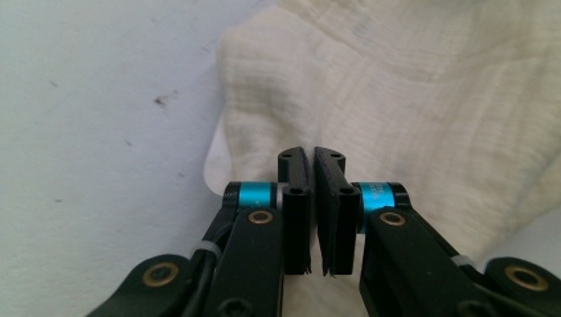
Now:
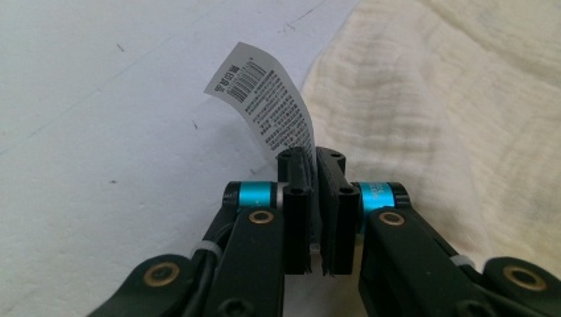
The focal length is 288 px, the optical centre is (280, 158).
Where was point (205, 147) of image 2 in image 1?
[139, 159]
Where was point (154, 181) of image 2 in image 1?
[97, 192]
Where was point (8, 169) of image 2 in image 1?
out of view
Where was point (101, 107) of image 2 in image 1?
[41, 136]
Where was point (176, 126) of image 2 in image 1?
[112, 144]
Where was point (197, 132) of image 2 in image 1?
[131, 148]
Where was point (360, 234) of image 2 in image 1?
on the gripper
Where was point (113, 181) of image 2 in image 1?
[60, 197]
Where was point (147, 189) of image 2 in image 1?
[92, 200]
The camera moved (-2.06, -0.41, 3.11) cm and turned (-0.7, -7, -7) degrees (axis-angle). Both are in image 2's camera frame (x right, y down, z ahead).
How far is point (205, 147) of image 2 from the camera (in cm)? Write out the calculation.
In image 1: (139, 159)
Lens distortion: small
With the camera's turn undone = (139, 159) rotated by (0.7, 7, 7) degrees = (181, 141)
Shift in x = 181 - 205 = -24 px
Pixels from centre = 181 - 280 = -99 px
Depth = (focal length * move right - pixels from centre * move ahead) / shift = (288 * (-2.06) - (-99) * 3.11) / (-24) = (-593.28 - (-307.89)) / (-24) = -285.39 / (-24) = 11.9 cm
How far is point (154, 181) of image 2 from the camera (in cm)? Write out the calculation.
In image 1: (97, 192)
Lens distortion: small
With the camera's turn undone = (97, 192) rotated by (0.7, 7, 7) degrees = (141, 167)
Shift in y = 167 - 181 = -14 px
Pixels from centre = 167 - 158 = 9 px
Depth = (focal length * move down - pixels from centre * move ahead) / shift = (288 * (-0.41) - 9 * 3.11) / (-14) = (-118.08 - 27.99) / (-14) = -146.07 / (-14) = 10.4 cm
